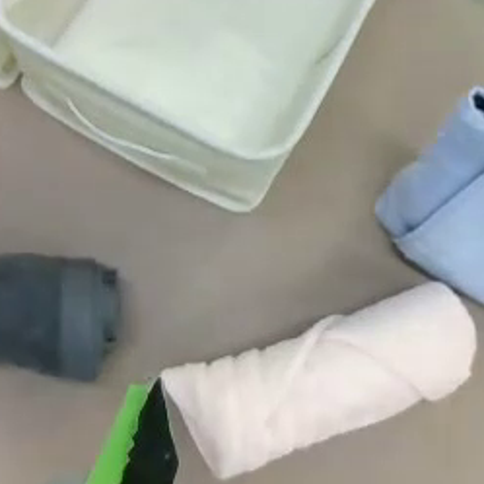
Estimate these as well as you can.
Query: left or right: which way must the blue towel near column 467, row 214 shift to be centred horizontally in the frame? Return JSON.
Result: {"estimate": "left"}
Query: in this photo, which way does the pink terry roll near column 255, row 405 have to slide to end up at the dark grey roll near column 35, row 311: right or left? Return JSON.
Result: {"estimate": "left"}
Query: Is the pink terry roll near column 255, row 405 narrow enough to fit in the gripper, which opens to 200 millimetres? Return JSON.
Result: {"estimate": true}
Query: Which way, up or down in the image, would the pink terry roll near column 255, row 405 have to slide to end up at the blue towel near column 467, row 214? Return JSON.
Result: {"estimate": "up"}
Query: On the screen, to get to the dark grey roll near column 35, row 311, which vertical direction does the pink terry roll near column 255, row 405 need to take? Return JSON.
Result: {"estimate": "up"}
